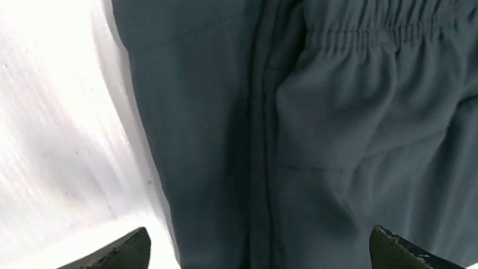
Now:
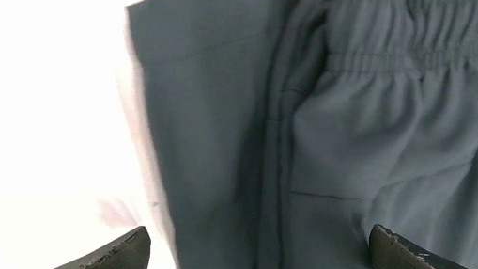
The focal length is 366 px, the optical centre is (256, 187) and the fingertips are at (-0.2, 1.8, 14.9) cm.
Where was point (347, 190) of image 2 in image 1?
[329, 162]
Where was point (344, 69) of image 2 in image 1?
[321, 46]
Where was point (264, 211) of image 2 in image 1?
[253, 186]
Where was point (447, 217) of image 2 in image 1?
[427, 183]
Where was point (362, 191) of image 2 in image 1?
[344, 162]
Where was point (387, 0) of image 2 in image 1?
out of view
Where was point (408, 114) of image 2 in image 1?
[384, 87]
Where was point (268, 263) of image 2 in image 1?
[259, 235]
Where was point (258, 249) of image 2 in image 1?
[249, 222]
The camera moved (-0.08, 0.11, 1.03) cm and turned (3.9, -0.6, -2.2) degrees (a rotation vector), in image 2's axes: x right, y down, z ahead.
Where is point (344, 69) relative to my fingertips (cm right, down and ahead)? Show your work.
Match in image 1: (321, 46)
Lens distortion: too large to triangulate
Estimated depth ≈ 13.6 cm
Right of the camera = (x - centre x) · depth / focal length = (344 - 256) · 13.6 / 366 = 3.3 cm
Down from the camera = (y - centre y) · depth / focal length = (69 - 187) · 13.6 / 366 = -4.4 cm
Offset = (right, down, depth) - fingertips = (3.3, -4.4, 13.6) - (-0.2, 1.8, 14.9) = (3.5, -6.2, -1.3) cm
Between the fingers? no
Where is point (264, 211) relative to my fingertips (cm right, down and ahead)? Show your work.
Match in image 1: (253, 186)
Lens distortion: small
With the camera's turn undone = (253, 186) rotated by (-3.9, 0.6, 2.2) degrees = (256, 211)
Shift in x = 256 - 264 = -8 px, too small to triangulate
Estimated depth ≈ 15.5 cm
Right of the camera = (x - centre x) · depth / focal length = (264 - 256) · 15.5 / 366 = 0.3 cm
Down from the camera = (y - centre y) · depth / focal length = (211 - 187) · 15.5 / 366 = 1.0 cm
Offset = (right, down, depth) - fingertips = (0.3, 1.0, 15.5) - (-0.2, 1.8, 14.9) = (0.5, -0.8, 0.6) cm
Between the fingers? maybe
